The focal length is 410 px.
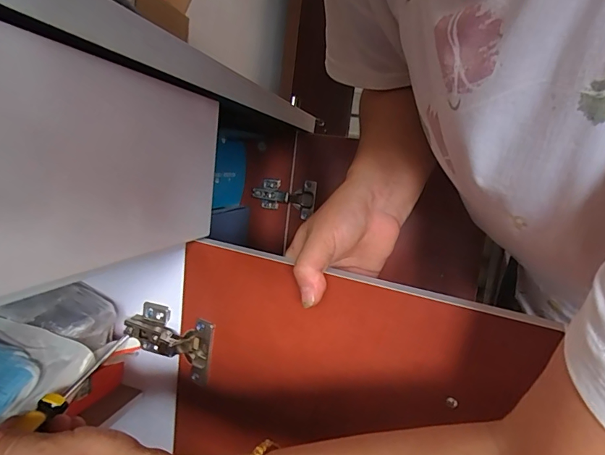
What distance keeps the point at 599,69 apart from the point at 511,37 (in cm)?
3.3

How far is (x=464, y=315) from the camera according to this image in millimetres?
251

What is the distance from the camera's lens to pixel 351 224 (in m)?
0.302

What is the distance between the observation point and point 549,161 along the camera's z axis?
0.169 metres

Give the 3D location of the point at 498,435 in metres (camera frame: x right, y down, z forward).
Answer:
(0.080, 0.085, 0.169)

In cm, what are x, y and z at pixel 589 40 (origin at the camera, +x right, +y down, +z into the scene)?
(9.7, -6.3, 13.9)

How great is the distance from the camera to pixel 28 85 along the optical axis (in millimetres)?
185

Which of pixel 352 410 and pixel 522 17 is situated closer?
pixel 522 17

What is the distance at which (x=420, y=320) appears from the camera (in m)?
0.266

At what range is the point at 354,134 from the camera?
206.7 cm

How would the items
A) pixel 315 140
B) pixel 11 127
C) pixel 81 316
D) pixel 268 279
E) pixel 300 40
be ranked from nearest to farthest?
1. pixel 11 127
2. pixel 268 279
3. pixel 81 316
4. pixel 315 140
5. pixel 300 40

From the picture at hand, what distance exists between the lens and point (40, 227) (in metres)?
0.204

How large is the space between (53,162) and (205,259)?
167 millimetres

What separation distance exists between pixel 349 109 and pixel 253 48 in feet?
3.184

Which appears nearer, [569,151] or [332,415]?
[569,151]

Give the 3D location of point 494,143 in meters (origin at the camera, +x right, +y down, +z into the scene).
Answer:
(0.091, -0.040, 0.195)

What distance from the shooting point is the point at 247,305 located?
33.5 centimetres

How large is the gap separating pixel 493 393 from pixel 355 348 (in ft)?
0.293

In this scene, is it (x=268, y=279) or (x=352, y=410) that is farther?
(x=268, y=279)

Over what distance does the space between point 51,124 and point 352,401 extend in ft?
0.818

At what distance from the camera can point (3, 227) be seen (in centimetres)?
18.6

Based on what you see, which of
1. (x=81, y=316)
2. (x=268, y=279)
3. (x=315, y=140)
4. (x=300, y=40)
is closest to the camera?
(x=268, y=279)

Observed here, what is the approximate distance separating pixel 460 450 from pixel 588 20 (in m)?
0.165
